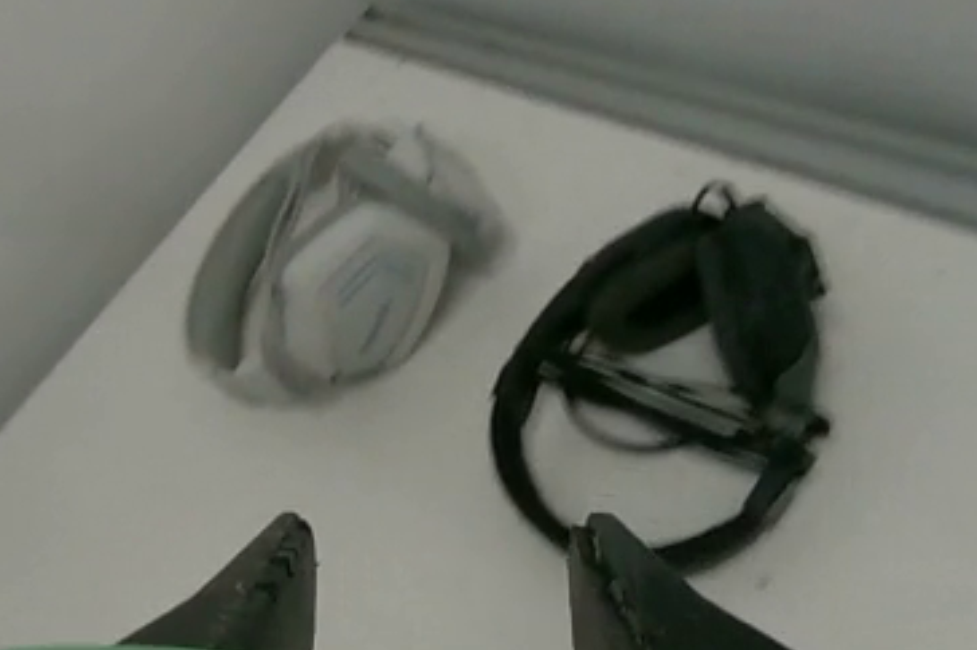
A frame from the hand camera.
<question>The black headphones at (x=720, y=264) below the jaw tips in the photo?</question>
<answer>No.</answer>
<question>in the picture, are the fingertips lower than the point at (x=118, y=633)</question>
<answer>No.</answer>
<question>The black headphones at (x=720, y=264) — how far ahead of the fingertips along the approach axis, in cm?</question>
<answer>27.9 centimeters.</answer>
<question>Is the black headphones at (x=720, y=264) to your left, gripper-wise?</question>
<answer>No.</answer>
